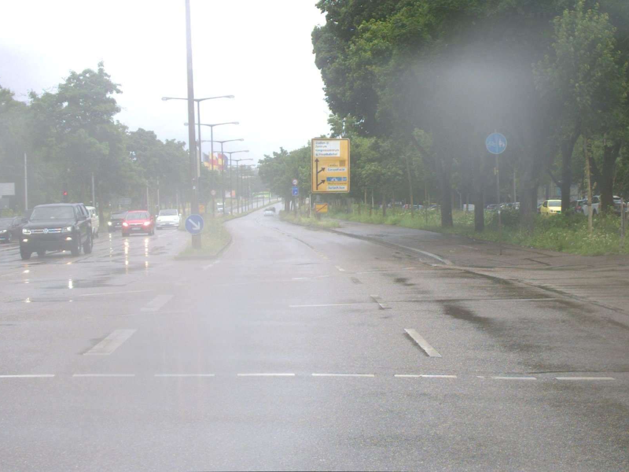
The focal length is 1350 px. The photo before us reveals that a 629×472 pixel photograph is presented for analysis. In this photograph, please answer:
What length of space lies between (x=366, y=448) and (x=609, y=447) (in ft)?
5.33

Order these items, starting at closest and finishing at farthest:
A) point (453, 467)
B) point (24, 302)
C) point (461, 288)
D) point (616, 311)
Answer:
1. point (453, 467)
2. point (616, 311)
3. point (24, 302)
4. point (461, 288)

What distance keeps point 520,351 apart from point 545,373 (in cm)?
211

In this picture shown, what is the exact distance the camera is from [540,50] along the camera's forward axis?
4361 cm

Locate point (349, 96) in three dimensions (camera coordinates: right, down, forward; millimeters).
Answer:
(1686, -6704, 65471)

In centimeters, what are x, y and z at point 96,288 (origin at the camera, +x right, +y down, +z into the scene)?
(-383, 92, 2358)

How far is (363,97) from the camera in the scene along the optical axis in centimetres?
6262

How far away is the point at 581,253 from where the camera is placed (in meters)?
37.2

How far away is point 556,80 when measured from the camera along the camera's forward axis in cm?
3935

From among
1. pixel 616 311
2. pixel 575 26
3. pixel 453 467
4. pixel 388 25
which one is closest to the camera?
pixel 453 467

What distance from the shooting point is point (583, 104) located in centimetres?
3803

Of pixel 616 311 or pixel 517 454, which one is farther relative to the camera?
pixel 616 311

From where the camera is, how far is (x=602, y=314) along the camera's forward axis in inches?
707

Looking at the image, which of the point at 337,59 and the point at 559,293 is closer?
the point at 559,293

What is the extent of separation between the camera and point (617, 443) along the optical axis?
889 cm

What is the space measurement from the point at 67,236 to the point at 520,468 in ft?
123

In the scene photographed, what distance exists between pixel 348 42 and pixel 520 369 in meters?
53.7

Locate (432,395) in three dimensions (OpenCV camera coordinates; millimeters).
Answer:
(959, 1282, 10939)

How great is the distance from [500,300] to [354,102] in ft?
152

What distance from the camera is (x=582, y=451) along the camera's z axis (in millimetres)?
8561

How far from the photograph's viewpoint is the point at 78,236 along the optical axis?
44545 millimetres

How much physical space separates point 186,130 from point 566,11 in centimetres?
1299

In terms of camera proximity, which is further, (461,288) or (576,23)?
(576,23)
